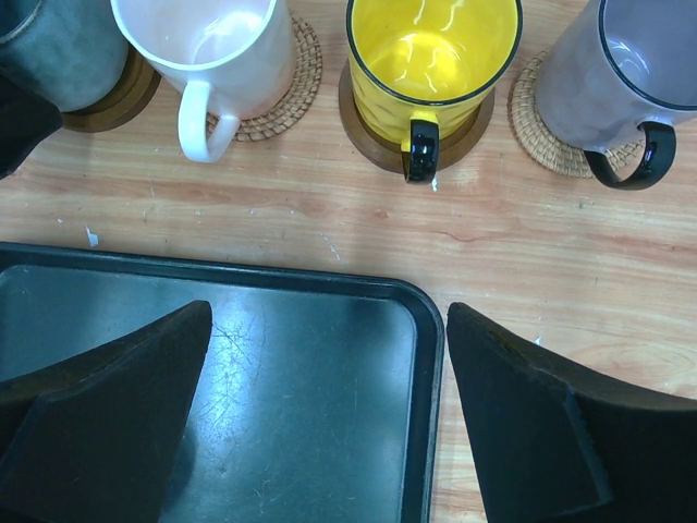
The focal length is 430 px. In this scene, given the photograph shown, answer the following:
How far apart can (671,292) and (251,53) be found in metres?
0.317

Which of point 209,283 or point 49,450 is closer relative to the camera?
point 49,450

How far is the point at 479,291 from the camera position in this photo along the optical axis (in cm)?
29.9

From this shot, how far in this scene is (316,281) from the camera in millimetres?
284

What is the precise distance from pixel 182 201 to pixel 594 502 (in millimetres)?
300

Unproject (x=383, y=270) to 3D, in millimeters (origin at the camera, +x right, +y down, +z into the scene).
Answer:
(27, 9, 302)

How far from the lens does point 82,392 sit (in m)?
0.076

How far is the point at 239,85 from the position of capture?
238 mm

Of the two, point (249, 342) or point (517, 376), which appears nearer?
point (517, 376)

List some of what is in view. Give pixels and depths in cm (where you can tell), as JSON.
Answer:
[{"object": "yellow cup", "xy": [430, 60], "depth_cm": 29.1}, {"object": "woven coaster", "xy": [307, 78], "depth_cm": 30.4}, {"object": "pale pink cup", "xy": [208, 49], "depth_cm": 29.6}, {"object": "lavender cup", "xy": [626, 76]}, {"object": "brown coaster", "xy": [114, 104], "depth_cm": 30.0}]

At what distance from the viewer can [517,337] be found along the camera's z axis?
10.8 cm

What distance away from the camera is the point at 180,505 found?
0.981ft

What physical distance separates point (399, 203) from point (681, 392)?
0.237 meters

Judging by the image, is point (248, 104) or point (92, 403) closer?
point (92, 403)

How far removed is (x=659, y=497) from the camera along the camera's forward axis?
0.055 metres

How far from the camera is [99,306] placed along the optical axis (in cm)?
30.6

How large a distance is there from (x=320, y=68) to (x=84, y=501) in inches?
11.54

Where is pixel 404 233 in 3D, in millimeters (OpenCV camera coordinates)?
(42, -18, 303)
